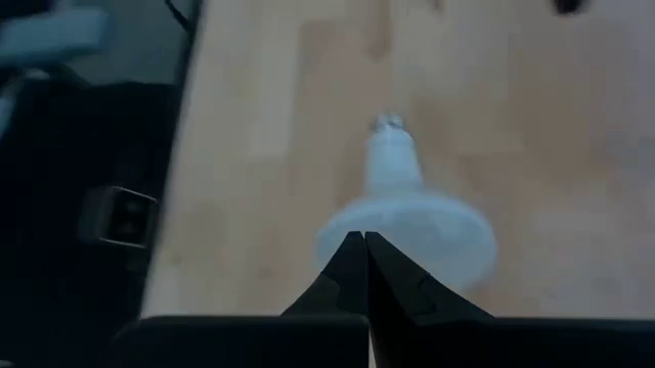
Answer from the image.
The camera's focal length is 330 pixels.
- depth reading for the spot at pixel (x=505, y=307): 7.5 inches
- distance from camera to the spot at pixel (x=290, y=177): 10.2 inches
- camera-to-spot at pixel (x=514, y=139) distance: 8.6 inches
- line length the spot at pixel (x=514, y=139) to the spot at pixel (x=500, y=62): 2.4 inches
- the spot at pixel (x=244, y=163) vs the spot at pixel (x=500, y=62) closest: The spot at pixel (x=500, y=62)
